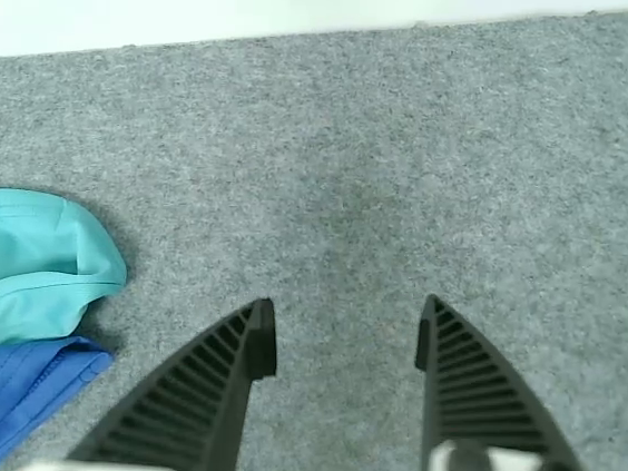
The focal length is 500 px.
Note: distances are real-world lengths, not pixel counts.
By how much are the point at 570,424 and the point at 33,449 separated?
300mm

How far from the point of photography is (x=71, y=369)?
26.3cm

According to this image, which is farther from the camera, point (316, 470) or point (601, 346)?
point (601, 346)

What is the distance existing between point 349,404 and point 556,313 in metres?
0.144

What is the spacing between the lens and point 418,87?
36.2cm

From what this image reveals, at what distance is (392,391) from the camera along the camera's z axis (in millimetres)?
293

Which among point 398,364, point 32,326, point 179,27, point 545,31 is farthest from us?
point 545,31

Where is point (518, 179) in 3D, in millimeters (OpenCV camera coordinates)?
(140, -38, 347)

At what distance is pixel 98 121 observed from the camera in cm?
32.6

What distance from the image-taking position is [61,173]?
0.312m

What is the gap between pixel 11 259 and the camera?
0.931 ft

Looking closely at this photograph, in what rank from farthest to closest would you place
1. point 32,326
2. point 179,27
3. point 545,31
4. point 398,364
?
point 545,31 → point 179,27 → point 398,364 → point 32,326

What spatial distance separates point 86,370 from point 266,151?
169 mm

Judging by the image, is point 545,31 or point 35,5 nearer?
point 35,5

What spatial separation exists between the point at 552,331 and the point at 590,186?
108 mm

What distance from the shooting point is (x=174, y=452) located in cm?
8.3

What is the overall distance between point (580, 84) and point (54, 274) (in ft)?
1.234

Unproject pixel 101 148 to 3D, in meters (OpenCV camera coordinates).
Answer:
(-0.136, -0.056, 0.320)

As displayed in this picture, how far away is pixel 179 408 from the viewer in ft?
0.305

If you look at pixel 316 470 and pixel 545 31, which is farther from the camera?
pixel 545 31

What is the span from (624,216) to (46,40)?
405mm

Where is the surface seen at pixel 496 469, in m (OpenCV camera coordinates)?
(0.027, 0.034, 0.075)

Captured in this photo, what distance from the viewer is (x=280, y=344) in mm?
294
